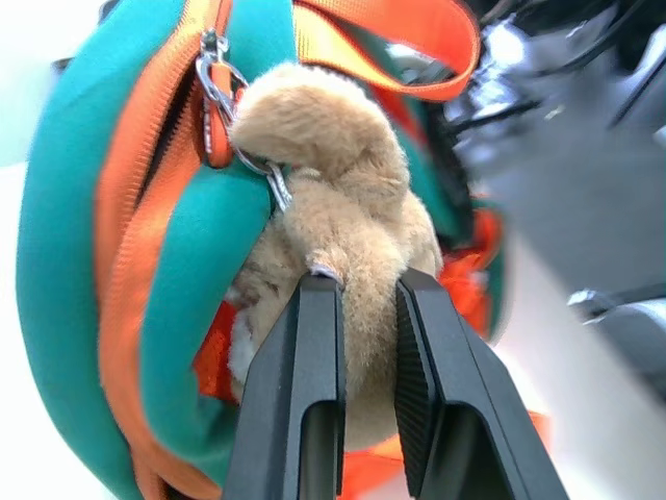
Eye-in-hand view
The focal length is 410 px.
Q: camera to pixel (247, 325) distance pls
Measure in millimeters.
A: Approximately 92 mm.
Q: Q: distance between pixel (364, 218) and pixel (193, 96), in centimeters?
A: Approximately 4.7 cm.
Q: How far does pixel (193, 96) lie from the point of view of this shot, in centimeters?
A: Approximately 9.1 cm.
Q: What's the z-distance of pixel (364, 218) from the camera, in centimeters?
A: Approximately 9.3 cm.
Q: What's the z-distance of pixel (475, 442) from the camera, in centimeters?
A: Approximately 6.1 cm.
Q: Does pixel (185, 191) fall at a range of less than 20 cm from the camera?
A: Yes.
